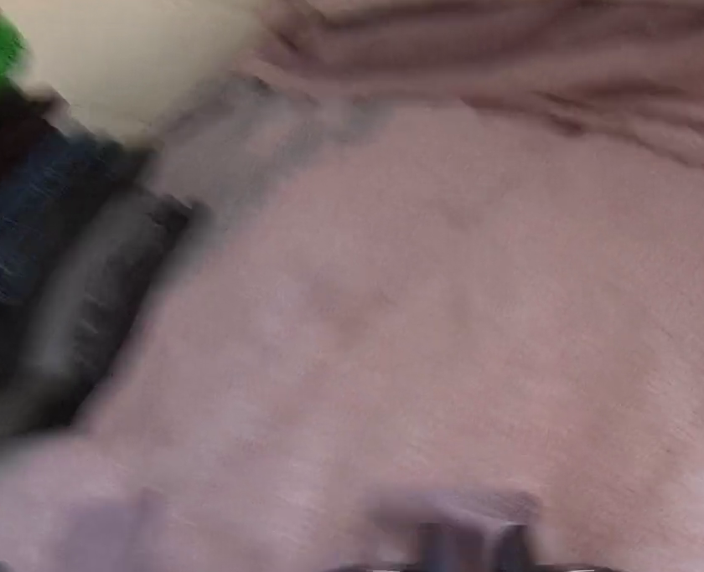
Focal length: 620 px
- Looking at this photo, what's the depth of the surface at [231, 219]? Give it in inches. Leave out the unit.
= 17.8
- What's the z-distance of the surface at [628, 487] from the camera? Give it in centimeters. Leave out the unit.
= 15.1
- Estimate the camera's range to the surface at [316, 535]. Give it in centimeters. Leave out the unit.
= 20.6
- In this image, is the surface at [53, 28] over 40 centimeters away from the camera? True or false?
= true
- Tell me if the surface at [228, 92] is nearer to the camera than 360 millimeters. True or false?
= false
